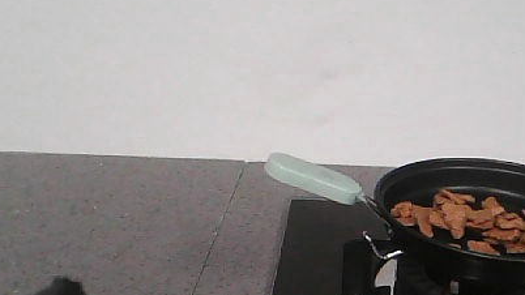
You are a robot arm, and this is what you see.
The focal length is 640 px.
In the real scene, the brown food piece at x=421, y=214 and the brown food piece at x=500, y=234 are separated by 2.4 inches, point to point.
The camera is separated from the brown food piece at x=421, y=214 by 18.1 inches.
